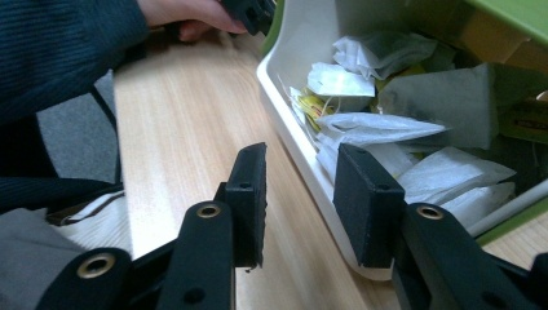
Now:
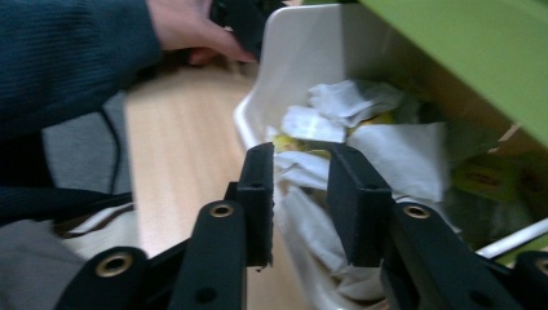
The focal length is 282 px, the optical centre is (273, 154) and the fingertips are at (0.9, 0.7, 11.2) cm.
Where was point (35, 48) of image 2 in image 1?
[11, 27]
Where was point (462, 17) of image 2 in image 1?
out of view
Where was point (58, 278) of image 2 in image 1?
[50, 264]
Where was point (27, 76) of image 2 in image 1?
[7, 58]
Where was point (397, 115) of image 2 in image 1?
[429, 66]
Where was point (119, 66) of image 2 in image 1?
[102, 44]
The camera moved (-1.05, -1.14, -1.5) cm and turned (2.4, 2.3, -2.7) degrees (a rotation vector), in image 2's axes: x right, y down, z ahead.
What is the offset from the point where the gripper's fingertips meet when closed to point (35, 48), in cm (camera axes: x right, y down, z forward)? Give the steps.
In image 1: (11, 27)
Lens distortion: small
With the camera's turn undone = (11, 27) rotated by (-2.4, -2.3, 2.7) degrees = (1, 24)
Disparity in x = 1 − 35 = -34 px
Pixels from centre = 1 − 273 = -272 px
Depth = (focal length × move right − pixels from centre × move ahead) / disparity = (282 × (-1.05) − (-272) × (-1.5)) / (-34) = (-296.1 − 408) / (-34) = -704.1 / (-34) = 20.7 cm
Right of the camera ≈ -17.7 cm
Down from the camera ≈ -7.9 cm
From the fingertips = (right, down, depth) − fingertips = (-17.7, -7.9, 20.7) − (0.9, 0.7, 11.2) = (-18.6, -8.6, 9.5) cm
Would the fingertips close on that exact spot? no
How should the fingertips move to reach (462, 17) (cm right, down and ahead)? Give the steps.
In image 1: out of view, so can't triangulate
Depth ≈ 13.6 cm
Right of the camera = (x − centre x) × depth / focal length = (462 − 273) × 13.6 / 282 = 9.1 cm
Down from the camera = (y − centre y) × depth / focal length = (17 − 154) × 13.6 / 282 = -6.6 cm
From the fingertips = (right, down, depth) − fingertips = (9.1, -6.6, 13.6) − (0.9, 0.7, 11.2) = (8.2, -7.3, 2.4) cm
Would the fingertips close on that exact spot? no
